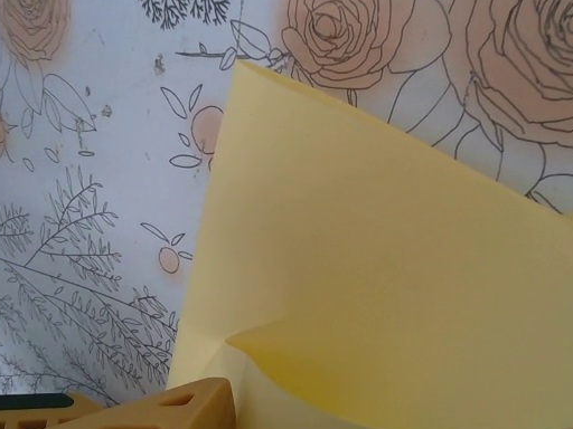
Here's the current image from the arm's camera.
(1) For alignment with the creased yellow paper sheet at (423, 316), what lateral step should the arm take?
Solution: Right 0.5 in.
